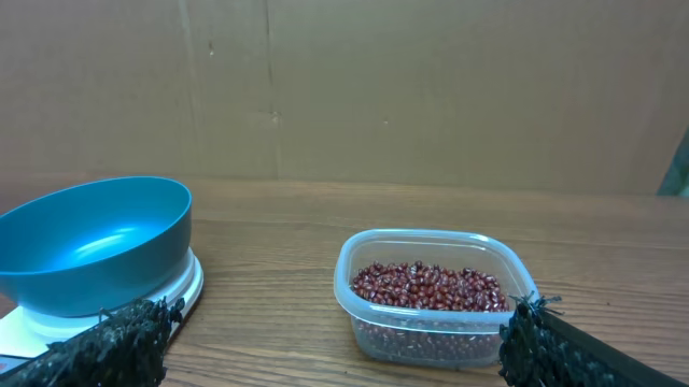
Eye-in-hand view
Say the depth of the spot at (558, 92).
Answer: Somewhere near 54.0 centimetres.
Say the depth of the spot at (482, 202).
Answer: Somewhere near 56.5 centimetres.
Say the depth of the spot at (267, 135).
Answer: Somewhere near 62.0 centimetres.
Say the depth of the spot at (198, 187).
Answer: Somewhere near 61.8 centimetres.
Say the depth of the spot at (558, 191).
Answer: Somewhere near 59.8 centimetres.
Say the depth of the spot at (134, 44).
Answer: Somewhere near 57.8 centimetres.
